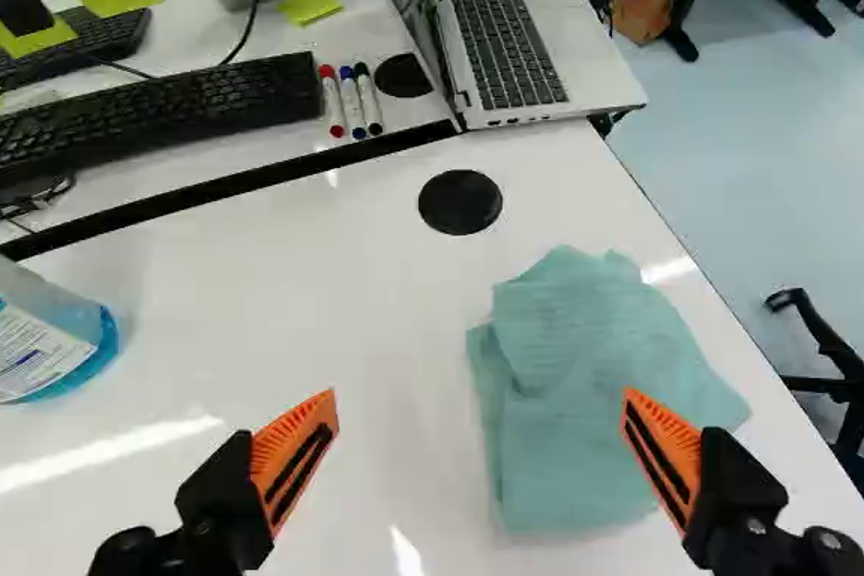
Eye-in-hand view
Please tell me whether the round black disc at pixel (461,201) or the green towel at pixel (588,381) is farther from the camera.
the round black disc
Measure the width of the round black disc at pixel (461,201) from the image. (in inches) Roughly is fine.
4 in
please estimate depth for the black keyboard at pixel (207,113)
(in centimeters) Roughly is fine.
40 cm
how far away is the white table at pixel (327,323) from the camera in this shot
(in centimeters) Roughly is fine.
32 cm
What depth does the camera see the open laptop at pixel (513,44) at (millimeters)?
466 mm
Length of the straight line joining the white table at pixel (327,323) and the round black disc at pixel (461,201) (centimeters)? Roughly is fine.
18 cm
